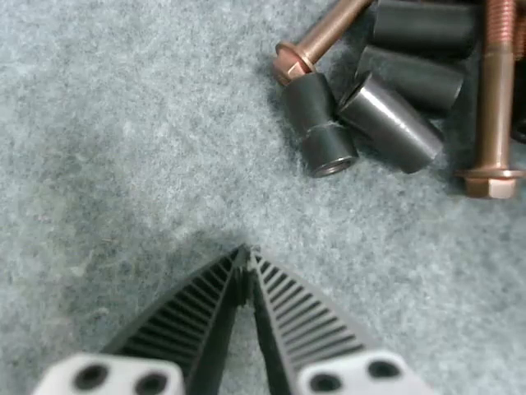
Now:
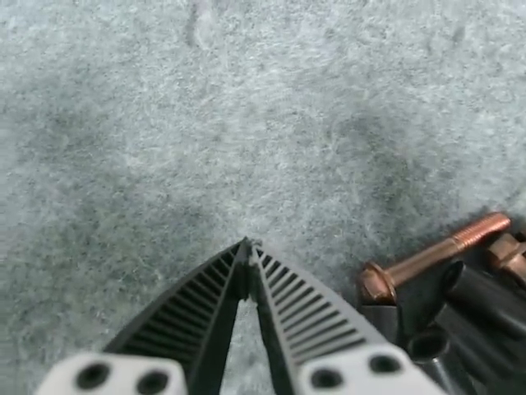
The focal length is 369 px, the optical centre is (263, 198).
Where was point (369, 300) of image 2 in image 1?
[289, 83]
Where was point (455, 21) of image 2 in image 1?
out of view
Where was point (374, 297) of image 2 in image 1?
[291, 78]
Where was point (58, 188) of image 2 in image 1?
out of view
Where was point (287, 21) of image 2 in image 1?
out of view
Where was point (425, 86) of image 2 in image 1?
out of view
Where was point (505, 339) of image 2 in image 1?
[450, 61]
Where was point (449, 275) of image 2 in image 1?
[367, 23]
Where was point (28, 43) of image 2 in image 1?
out of view
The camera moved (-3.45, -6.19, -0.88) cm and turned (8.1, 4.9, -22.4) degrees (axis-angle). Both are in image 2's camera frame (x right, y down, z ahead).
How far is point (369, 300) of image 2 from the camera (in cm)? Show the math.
In image 1: (289, 83)
Lens distortion: small
Corrected for the turn = (289, 83) rotated by (-8.1, -4.9, 22.4) degrees = (288, 149)
Shift in y = 149 − 300 = -151 px
Pixels from centre = 149 − 198 = -49 px
Depth = (focal length × move down − pixels from centre × move ahead) / shift = (369 × (-6.19) − (-49) × (-0.88)) / (-151) = (-2284.11 − 43.12) / (-151) = -2327.23 / (-151) = 15.4 cm
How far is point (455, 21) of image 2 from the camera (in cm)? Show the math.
In image 1: out of view, so can't triangulate
Depth by eye ≈ 21.0 cm
